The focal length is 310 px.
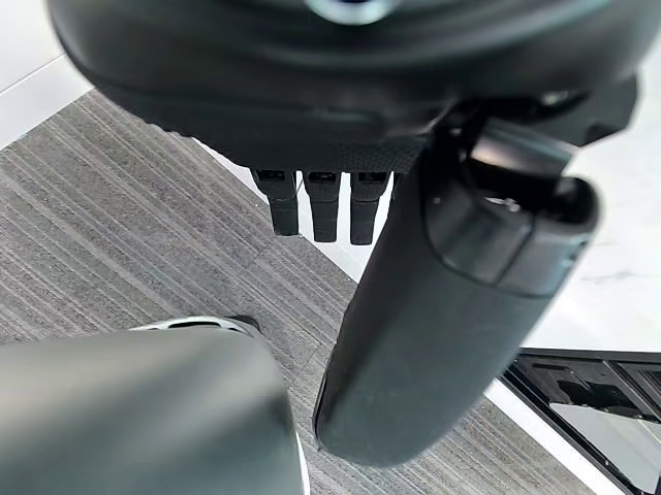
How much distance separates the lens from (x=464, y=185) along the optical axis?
4.2cm

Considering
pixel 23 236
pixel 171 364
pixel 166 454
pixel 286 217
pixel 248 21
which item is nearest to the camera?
pixel 248 21

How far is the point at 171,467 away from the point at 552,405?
65.4 cm

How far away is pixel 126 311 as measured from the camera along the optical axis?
53.2 cm

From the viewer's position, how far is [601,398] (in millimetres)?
434

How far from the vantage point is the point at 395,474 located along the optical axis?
2.020 feet

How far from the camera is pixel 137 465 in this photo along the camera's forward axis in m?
0.073

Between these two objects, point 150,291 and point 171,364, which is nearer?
point 171,364

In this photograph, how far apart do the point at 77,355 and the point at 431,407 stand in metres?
0.099

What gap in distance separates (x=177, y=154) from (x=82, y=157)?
156 mm

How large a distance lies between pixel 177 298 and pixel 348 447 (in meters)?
0.574

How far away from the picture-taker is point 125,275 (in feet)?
1.775

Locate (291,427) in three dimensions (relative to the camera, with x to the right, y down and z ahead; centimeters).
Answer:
(-2.3, 6.9, 12.9)

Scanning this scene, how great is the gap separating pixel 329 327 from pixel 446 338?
599mm

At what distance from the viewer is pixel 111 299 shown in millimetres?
528

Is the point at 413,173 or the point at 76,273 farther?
the point at 76,273

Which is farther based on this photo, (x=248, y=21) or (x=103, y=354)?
(x=103, y=354)

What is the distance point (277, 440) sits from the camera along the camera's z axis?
11.5 centimetres

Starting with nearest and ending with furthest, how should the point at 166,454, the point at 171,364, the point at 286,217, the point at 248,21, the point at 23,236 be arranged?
1. the point at 248,21
2. the point at 166,454
3. the point at 171,364
4. the point at 286,217
5. the point at 23,236

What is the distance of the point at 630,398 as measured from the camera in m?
0.392

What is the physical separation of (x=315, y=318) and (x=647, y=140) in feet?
1.775

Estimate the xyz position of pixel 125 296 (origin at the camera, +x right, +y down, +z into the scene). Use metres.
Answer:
(-0.384, 0.059, 0.536)

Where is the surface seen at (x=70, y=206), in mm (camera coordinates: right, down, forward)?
(-479, -97, 532)
